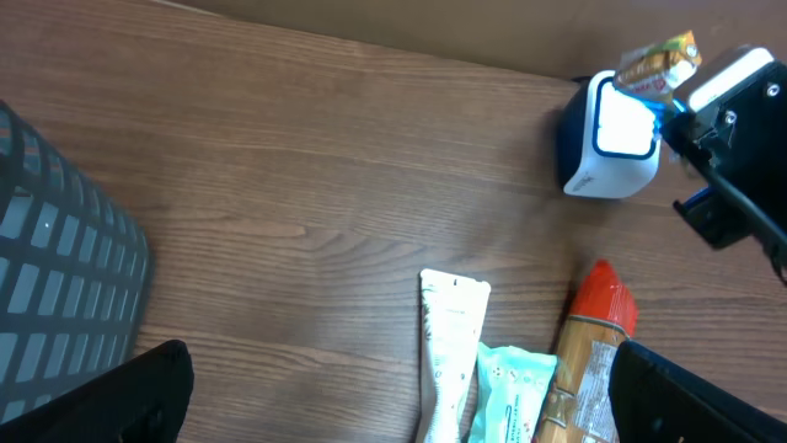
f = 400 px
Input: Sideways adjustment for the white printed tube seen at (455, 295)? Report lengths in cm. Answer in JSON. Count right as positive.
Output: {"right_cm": 6.3}
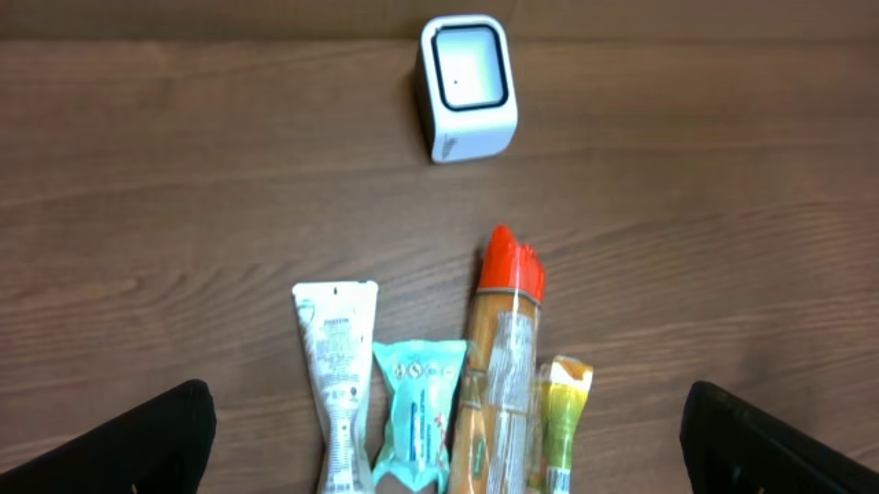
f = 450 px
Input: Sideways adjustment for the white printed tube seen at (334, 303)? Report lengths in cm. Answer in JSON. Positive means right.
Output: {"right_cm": -9.7}
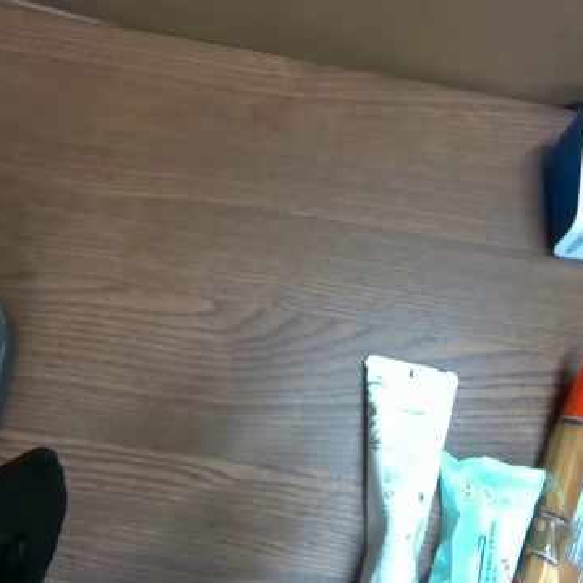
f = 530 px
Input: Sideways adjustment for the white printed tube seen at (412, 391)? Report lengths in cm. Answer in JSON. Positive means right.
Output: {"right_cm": 6.3}
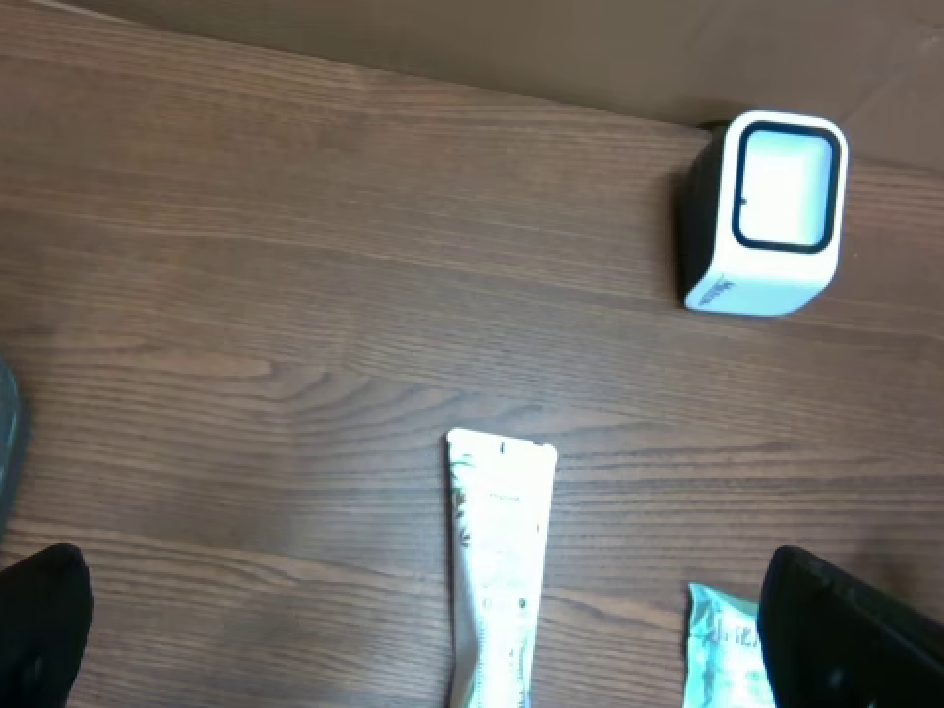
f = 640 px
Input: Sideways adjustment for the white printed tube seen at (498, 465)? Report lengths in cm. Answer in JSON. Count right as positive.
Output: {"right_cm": 5.4}
